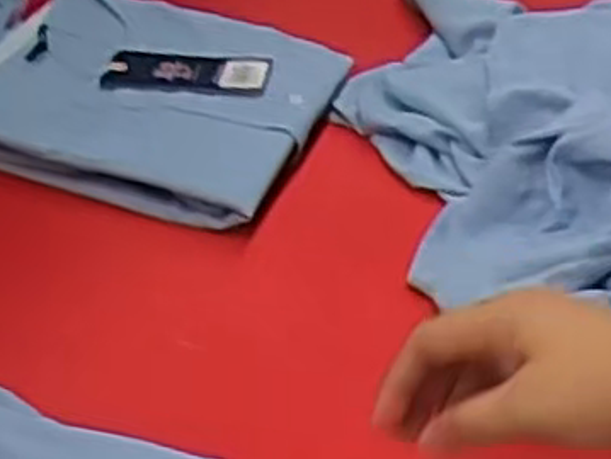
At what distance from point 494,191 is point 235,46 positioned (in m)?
0.239

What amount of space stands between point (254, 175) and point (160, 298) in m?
0.107

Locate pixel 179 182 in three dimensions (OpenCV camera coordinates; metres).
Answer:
(-0.084, -0.031, 0.780)

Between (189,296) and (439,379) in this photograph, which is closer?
(439,379)

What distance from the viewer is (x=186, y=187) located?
0.779m

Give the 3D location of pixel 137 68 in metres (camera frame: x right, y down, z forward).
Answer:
(-0.125, -0.120, 0.873)

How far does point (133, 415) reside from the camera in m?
0.694

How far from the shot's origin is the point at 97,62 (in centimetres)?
87.8

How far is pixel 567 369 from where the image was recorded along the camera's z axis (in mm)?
472

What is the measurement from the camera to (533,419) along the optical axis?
479mm

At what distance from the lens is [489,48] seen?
88.3cm

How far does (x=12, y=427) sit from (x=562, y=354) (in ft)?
0.998

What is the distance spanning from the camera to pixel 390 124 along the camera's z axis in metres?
0.853

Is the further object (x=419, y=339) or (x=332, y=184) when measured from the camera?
(x=332, y=184)

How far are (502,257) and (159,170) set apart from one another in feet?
0.787

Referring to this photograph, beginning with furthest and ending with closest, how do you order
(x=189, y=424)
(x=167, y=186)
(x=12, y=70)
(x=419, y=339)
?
(x=12, y=70)
(x=167, y=186)
(x=189, y=424)
(x=419, y=339)

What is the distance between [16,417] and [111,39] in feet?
1.206

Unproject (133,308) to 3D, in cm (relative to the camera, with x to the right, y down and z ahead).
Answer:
(-10.9, 5.1, 74.0)

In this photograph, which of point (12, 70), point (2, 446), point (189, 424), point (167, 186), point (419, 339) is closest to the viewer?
point (419, 339)

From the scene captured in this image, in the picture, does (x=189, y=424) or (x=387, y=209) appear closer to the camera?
(x=189, y=424)

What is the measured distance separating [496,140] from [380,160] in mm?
86

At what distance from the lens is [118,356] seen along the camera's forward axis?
72.2cm

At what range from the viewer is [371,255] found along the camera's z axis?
751 millimetres
